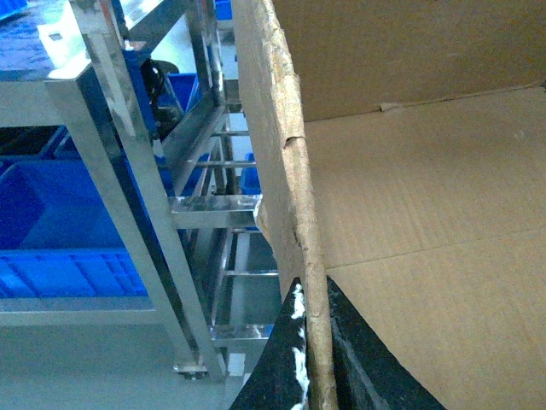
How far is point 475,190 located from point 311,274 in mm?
284

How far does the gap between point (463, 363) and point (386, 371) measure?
222mm

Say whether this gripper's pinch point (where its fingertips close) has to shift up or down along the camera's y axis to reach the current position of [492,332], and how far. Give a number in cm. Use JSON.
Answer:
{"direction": "down", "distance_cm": 6.6}

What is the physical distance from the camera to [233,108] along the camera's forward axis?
1.07 metres

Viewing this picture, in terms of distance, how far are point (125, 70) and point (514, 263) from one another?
1.422 feet

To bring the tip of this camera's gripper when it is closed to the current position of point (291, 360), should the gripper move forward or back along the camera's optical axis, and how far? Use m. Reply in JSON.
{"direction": "back", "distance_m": 0.033}

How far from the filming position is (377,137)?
333 millimetres

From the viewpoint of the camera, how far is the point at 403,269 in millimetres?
273

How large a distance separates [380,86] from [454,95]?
0.09 metres

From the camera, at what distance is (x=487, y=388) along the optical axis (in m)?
0.24

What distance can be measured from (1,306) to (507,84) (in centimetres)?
98.4

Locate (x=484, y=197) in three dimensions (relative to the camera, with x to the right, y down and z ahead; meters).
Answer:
(0.180, -0.013, 0.303)

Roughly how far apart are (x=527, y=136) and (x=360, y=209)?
18.9 centimetres

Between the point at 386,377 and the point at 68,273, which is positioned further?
the point at 68,273

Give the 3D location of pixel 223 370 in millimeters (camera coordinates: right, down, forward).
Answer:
(-159, 432, 940)

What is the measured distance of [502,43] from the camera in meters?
0.29

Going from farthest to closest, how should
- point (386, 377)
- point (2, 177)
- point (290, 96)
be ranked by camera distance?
point (2, 177), point (290, 96), point (386, 377)

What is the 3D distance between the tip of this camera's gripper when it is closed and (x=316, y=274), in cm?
2.3

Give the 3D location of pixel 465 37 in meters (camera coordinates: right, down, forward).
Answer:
(0.149, -0.143, 0.278)

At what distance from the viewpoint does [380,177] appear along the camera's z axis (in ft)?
1.03

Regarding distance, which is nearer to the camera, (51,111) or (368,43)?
(368,43)

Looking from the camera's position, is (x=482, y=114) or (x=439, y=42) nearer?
(x=439, y=42)

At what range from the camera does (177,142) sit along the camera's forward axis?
697 millimetres

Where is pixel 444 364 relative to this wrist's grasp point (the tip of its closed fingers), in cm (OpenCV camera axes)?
(10.7, 8.5, 14.2)

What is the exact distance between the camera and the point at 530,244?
0.926ft

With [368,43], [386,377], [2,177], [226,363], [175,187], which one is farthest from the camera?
[226,363]

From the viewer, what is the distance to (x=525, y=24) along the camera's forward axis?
27.6 cm
